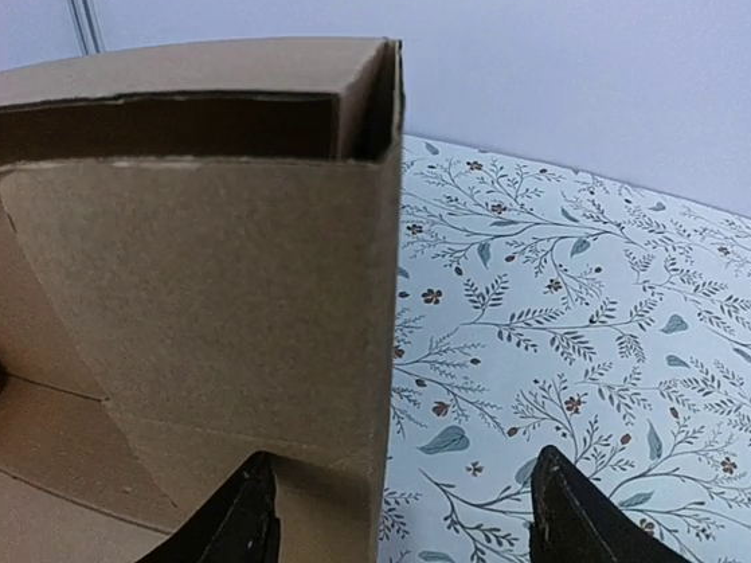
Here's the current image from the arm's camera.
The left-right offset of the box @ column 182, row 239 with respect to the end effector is 3.3cm left.
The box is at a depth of 6.3cm.
